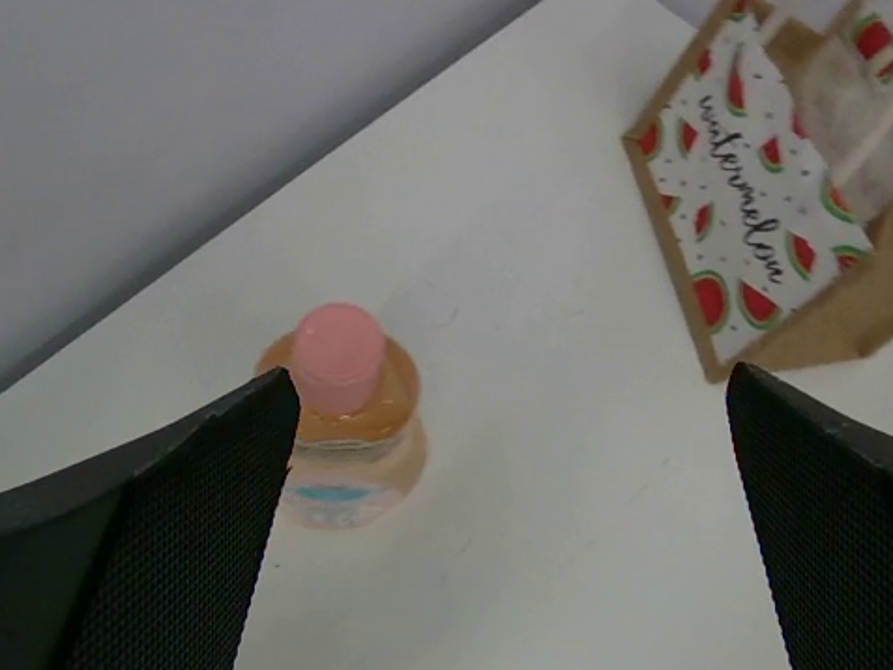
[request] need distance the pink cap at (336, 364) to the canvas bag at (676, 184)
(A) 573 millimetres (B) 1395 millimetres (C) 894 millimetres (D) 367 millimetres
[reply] D
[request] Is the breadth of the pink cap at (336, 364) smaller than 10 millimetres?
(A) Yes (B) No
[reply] B
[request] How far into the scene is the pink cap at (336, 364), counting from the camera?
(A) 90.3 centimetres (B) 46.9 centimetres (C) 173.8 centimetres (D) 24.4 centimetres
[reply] D
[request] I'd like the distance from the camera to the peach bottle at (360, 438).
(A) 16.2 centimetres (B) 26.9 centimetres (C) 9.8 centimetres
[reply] B
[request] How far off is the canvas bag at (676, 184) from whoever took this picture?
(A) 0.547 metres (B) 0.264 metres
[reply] A
